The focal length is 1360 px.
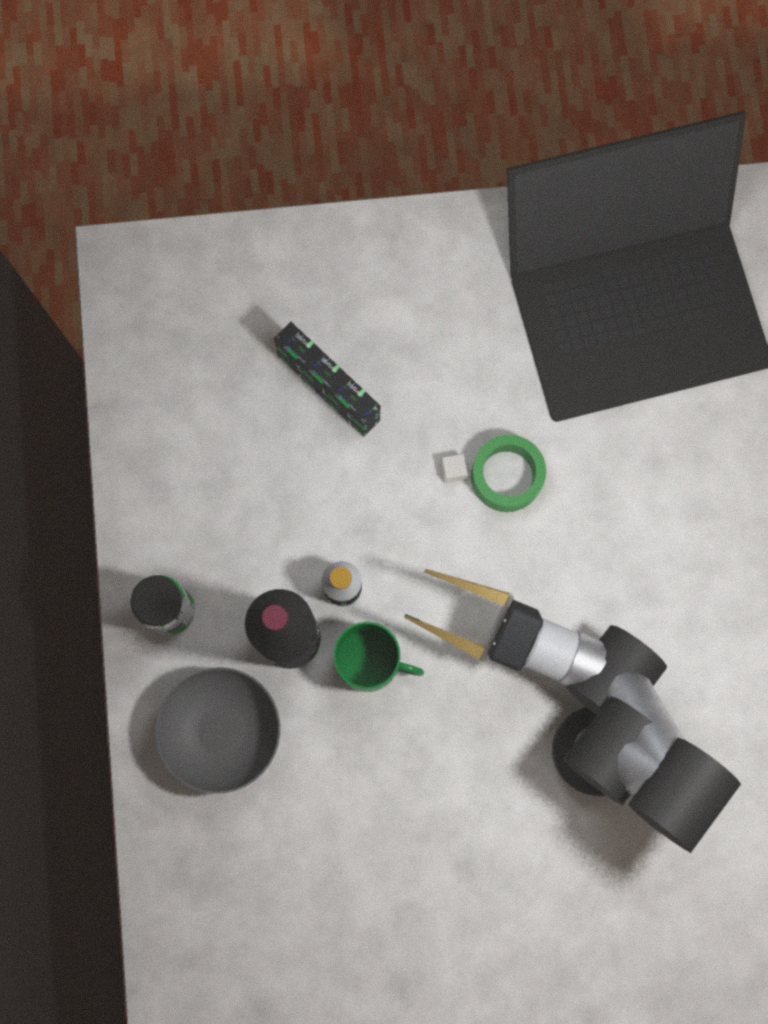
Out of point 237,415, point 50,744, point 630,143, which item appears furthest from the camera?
point 50,744

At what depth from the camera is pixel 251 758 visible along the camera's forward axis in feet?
6.268

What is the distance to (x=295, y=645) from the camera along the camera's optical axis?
1705 mm

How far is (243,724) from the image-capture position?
75.88 inches

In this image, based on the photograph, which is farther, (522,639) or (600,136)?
(600,136)

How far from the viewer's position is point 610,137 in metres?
2.841

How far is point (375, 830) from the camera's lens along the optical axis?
190.7 cm

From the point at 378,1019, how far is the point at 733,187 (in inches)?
50.74

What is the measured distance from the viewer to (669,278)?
6.688 feet

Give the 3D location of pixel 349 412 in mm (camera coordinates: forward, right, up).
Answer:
(1934, -49, 142)

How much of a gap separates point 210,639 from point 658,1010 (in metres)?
0.808

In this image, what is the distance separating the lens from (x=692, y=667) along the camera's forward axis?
76.76 inches

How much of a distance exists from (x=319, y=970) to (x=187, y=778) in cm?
32.1

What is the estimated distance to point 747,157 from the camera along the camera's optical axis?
111.64 inches

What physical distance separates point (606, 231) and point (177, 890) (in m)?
1.130

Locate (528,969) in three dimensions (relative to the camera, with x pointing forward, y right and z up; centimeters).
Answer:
(187.6, 20.0, -63.2)

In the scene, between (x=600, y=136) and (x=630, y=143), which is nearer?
(x=630, y=143)
